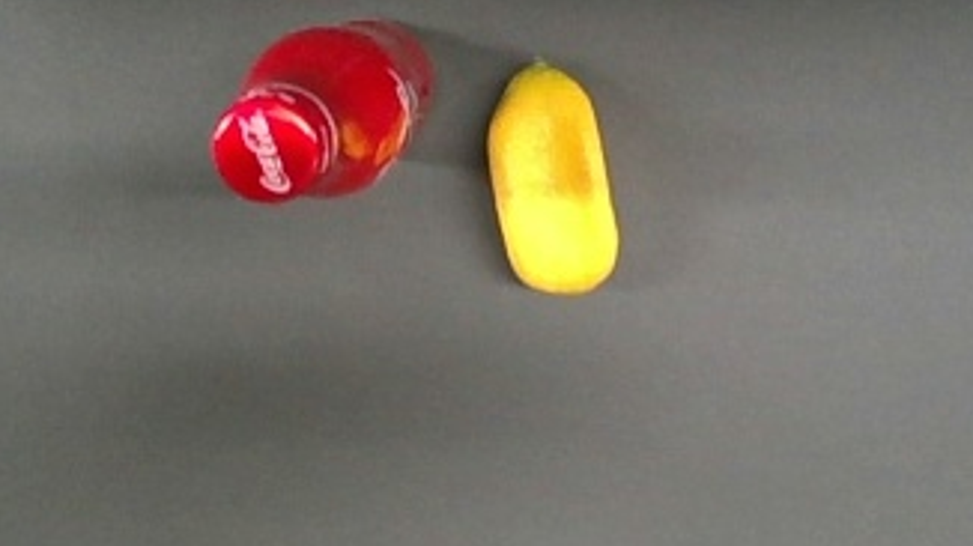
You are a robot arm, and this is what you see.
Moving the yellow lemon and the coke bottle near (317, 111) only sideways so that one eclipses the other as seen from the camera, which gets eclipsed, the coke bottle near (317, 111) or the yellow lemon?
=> the yellow lemon
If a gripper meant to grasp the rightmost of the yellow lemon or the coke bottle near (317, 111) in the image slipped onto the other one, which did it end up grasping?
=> the coke bottle
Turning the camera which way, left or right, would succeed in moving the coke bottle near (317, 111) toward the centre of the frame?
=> left
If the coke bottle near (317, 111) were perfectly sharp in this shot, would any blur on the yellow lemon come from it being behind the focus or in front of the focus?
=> behind the focus
